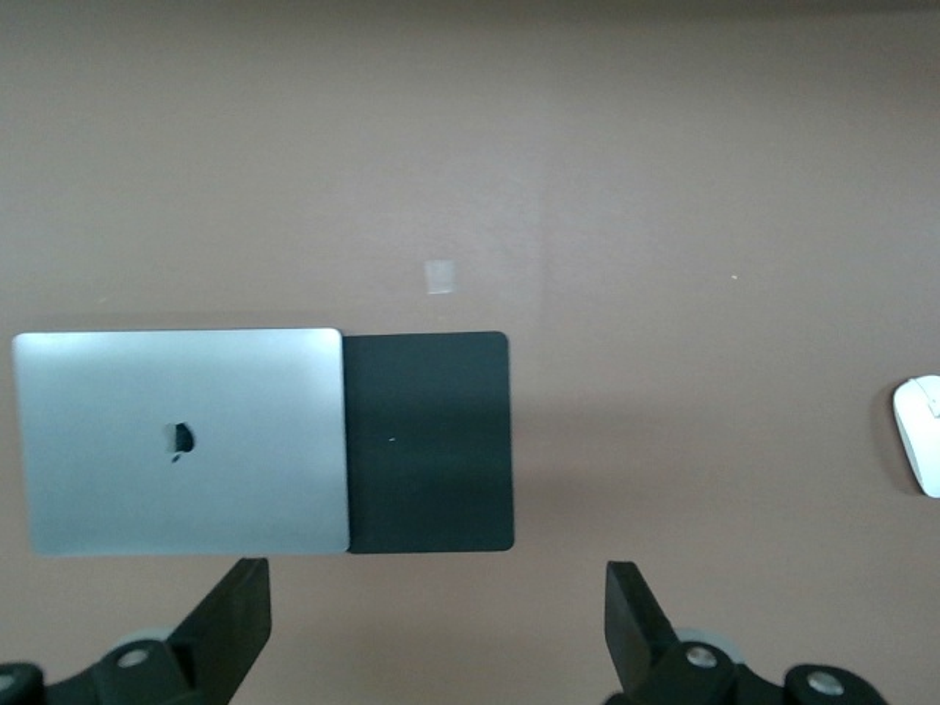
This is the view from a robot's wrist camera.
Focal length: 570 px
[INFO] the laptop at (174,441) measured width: 20.8 centimetres
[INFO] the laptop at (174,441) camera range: 52.0 centimetres
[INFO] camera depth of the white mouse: 50.3 centimetres
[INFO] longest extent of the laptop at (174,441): 30.1 centimetres
